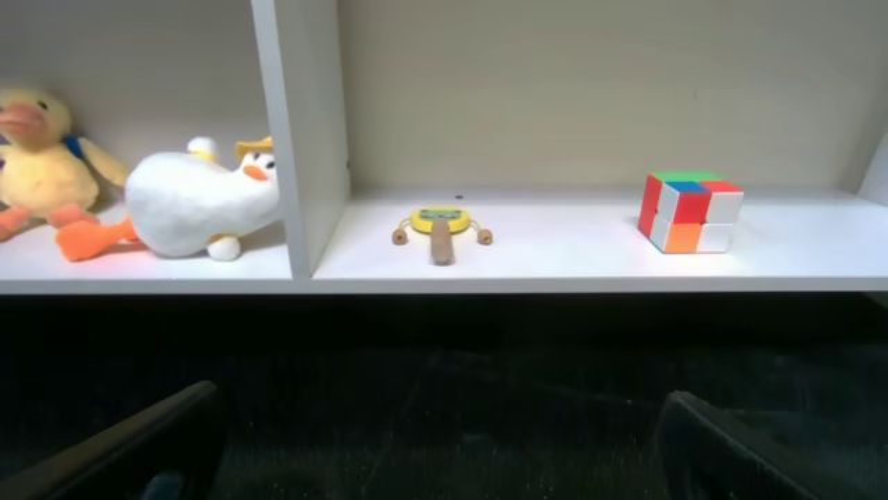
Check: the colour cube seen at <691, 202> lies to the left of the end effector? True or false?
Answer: False
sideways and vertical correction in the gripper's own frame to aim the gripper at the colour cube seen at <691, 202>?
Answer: Right by 17.9 centimetres, then down by 5.0 centimetres
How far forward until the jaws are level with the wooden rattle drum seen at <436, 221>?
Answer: 27.2 centimetres
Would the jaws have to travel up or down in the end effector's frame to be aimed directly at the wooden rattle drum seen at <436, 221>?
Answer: Down
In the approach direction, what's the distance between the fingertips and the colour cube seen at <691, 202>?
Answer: 24.1 centimetres
